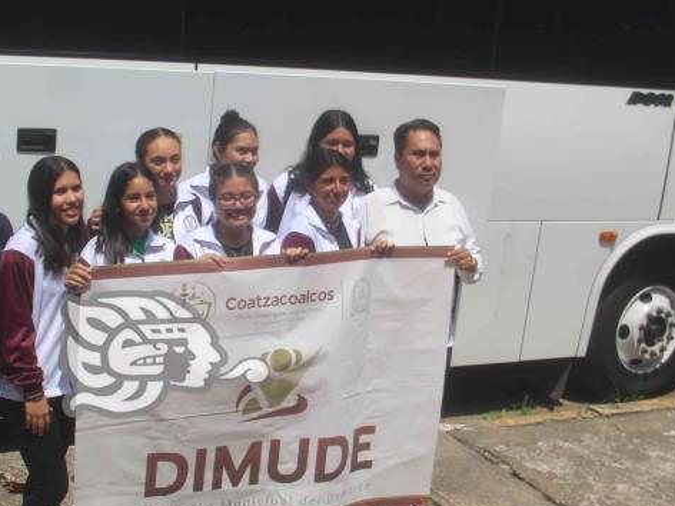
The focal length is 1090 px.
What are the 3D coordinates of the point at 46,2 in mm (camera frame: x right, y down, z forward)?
(-1319, -1139, 4925)

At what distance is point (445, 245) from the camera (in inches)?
183

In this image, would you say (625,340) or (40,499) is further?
(625,340)

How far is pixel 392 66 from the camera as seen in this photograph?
19.0ft

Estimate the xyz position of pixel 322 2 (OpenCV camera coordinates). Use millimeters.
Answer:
(-78, -1269, 5583)

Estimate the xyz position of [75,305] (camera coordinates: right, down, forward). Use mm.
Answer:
(-927, 184, 3812)

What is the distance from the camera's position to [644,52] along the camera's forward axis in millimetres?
6603

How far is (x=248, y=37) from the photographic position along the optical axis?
17.7 ft

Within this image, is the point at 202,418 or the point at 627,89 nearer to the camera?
the point at 202,418

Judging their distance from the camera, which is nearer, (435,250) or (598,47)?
(435,250)

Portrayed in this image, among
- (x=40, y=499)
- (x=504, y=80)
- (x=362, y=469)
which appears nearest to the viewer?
(x=40, y=499)

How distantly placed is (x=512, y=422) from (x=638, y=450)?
29.2 inches

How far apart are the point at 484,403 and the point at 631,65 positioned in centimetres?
224

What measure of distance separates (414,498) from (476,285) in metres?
1.76

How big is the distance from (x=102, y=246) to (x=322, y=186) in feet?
3.14

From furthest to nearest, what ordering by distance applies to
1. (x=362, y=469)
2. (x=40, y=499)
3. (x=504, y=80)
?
(x=504, y=80)
(x=362, y=469)
(x=40, y=499)

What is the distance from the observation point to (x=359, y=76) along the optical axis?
5.69 metres

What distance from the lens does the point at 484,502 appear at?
531cm

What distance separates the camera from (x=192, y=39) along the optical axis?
527cm

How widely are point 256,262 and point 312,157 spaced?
588mm

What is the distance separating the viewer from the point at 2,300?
12.0 feet

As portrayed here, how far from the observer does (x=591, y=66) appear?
21.0ft

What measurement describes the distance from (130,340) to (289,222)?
3.28 feet
